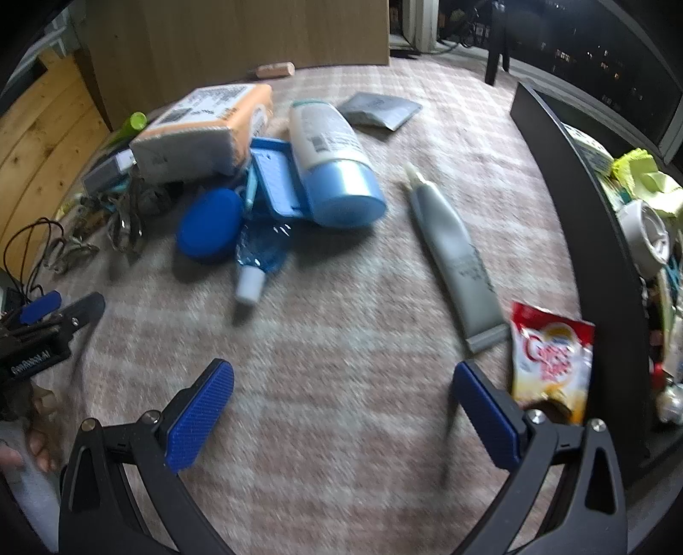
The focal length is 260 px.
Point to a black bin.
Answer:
(598, 265)

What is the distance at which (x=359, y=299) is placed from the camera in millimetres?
141

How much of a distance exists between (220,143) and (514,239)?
0.210 meters

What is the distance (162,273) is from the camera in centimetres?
15.5

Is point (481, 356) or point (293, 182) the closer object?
point (481, 356)

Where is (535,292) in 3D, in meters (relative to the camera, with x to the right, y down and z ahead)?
(0.124, 0.005, 0.136)

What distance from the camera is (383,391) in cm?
12.0

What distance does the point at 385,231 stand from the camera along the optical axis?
0.520ft

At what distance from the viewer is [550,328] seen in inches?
4.37

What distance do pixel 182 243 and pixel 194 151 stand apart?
0.066 meters

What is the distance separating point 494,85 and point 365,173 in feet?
1.241

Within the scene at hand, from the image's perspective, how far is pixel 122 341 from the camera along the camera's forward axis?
0.135 metres

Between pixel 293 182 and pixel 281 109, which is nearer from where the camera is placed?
pixel 293 182

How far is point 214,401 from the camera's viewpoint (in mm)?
93

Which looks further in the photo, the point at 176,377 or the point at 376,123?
the point at 376,123

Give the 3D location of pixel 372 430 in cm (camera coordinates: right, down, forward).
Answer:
(1.5, 7.1, 11.2)

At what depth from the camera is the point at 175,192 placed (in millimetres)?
179

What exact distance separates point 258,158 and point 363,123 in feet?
0.373
